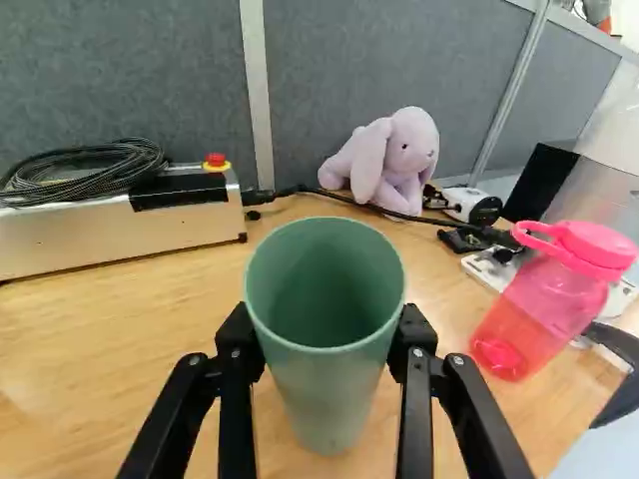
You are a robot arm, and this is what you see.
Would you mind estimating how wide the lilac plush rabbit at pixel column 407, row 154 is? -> 8.0 in.
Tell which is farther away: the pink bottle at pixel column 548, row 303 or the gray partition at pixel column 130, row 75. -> The gray partition.
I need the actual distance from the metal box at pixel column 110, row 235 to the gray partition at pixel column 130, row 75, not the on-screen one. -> 10.7 in.
